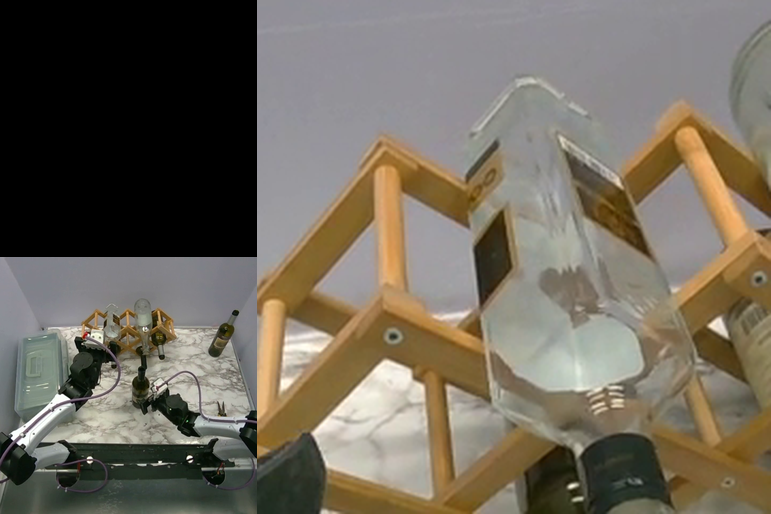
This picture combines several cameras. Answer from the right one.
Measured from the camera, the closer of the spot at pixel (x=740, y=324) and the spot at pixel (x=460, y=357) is the spot at pixel (x=460, y=357).
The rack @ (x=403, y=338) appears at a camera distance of 33.7 centimeters.
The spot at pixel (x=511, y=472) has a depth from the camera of 41.5 centimeters.
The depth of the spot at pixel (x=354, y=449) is 58.4 centimeters.
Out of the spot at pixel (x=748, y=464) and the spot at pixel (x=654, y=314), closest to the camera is the spot at pixel (x=654, y=314).
